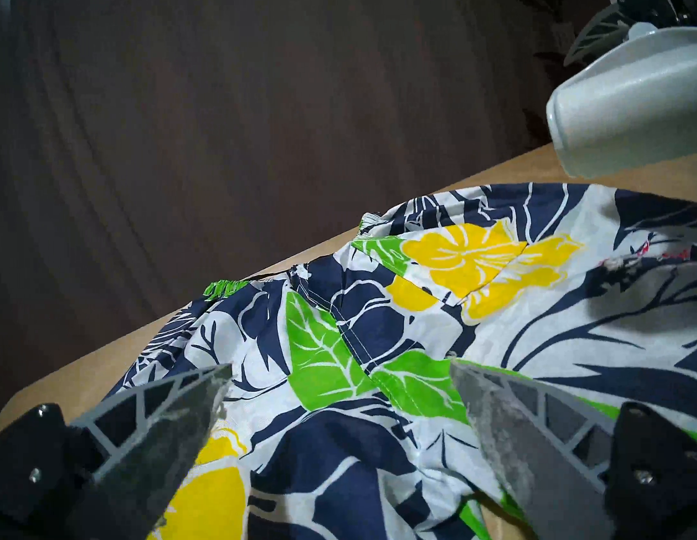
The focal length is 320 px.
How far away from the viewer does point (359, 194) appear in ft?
3.847

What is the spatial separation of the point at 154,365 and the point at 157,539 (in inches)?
6.89

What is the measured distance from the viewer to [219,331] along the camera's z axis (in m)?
0.272

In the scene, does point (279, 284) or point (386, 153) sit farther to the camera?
point (386, 153)

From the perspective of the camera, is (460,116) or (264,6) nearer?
(264,6)

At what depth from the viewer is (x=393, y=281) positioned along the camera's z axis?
260 mm

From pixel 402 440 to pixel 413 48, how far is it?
130.6 cm

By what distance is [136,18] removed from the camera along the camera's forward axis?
32.38 inches

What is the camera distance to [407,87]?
110.4 centimetres

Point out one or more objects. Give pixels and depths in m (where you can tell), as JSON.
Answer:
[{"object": "lint roller", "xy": [654, 97]}, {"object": "shorts", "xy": [342, 477], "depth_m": 0.098}]

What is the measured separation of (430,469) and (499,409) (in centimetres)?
5.5

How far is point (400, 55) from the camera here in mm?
1066

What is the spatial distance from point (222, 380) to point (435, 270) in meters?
0.202

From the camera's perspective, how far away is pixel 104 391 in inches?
11.84

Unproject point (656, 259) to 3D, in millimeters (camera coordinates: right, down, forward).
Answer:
(189, -8, 161)

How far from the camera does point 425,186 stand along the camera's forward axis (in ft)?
4.019

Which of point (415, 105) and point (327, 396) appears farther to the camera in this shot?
point (415, 105)

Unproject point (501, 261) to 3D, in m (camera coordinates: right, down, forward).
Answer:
(0.128, -0.008, 0.256)
